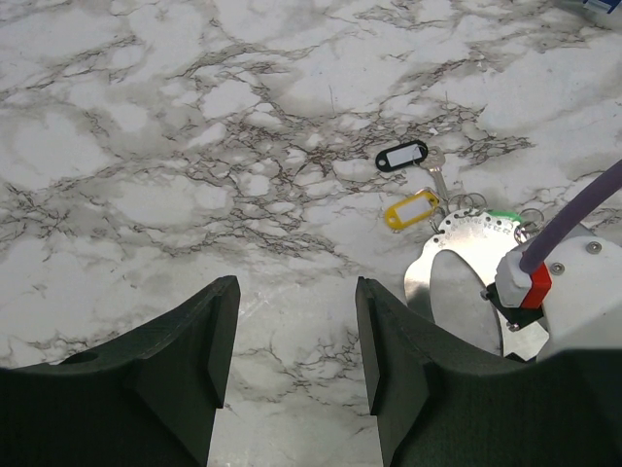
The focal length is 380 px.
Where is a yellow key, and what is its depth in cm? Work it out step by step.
Location: (413, 209)
Edges: (387, 224), (436, 196)
Apparent size = √((436 - 387)² + (224 - 196)²) = 56 px
Actual size ≈ 5.0 cm
Distance from the camera = focal length · actual size / apparent size = 380 · 5.0 / 56 = 33.9 cm
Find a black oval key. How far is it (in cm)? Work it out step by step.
Location: (411, 153)
Edges: (375, 163), (427, 148)
Apparent size = √((427 - 375)² + (163 - 148)²) = 54 px
Actual size ≈ 4.9 cm
Distance from the camera = focal length · actual size / apparent size = 380 · 4.9 / 54 = 34.5 cm
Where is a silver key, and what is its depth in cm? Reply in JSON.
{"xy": [432, 164], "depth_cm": 34.7}
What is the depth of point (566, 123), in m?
0.350
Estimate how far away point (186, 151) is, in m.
0.369
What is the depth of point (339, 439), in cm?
30.1
